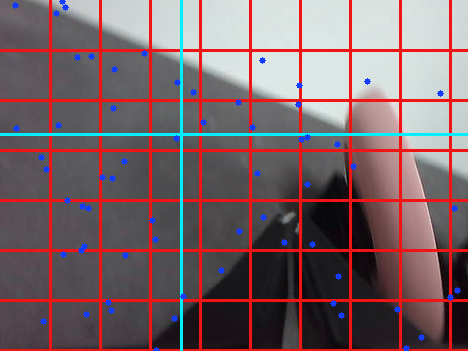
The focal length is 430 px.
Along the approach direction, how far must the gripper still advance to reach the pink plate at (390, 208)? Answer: Around 11.7 centimeters.
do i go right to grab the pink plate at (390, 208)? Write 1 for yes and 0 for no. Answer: 1
